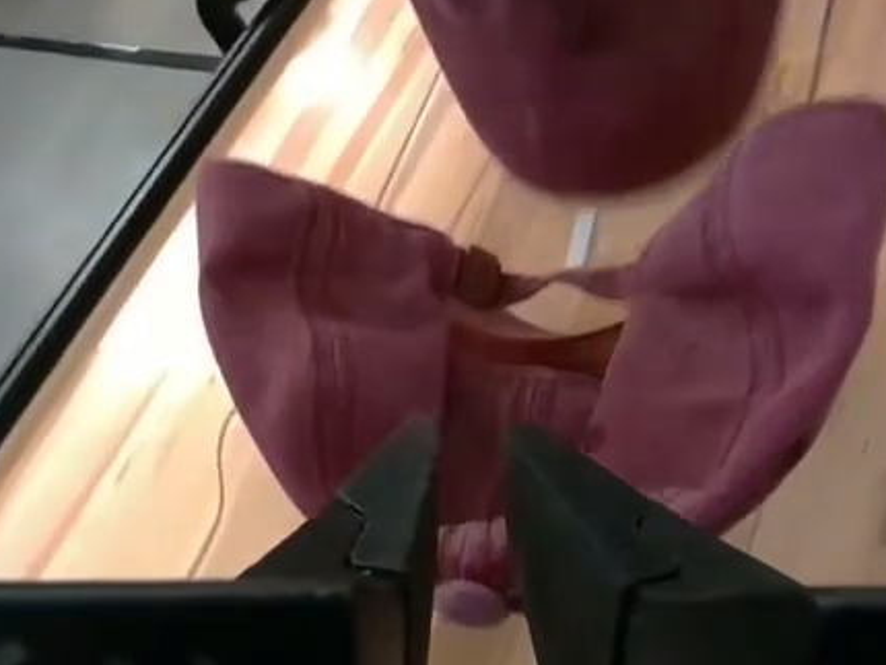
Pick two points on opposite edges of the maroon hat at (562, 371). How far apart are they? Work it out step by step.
True size ≈ 14.8 cm
Endpoints: (235, 404), (859, 343)
Size in the image = sqrt((859 - 235)^2 + (404 - 343)^2) = 627 px
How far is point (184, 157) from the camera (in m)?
0.506
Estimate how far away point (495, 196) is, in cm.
39.8
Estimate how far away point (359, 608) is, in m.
0.036
